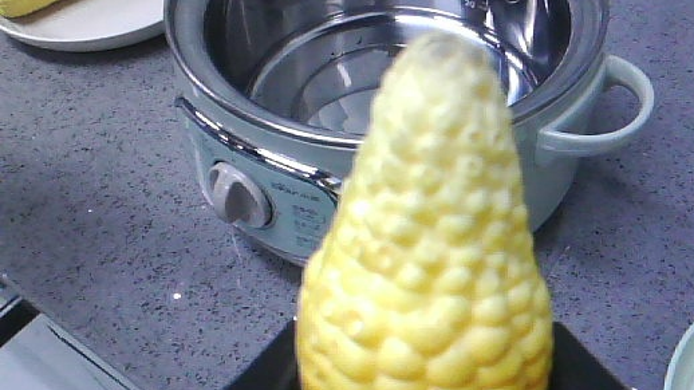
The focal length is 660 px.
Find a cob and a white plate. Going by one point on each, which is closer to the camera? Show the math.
Cob: pixel (424, 306), depth ≈ 8.7 cm
White plate: pixel (114, 14), depth ≈ 54.4 cm
Comparison: 8.7 < 54.4
Closer to the camera: cob
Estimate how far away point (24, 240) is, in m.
0.409
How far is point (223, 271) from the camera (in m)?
0.395
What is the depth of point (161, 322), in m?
0.373
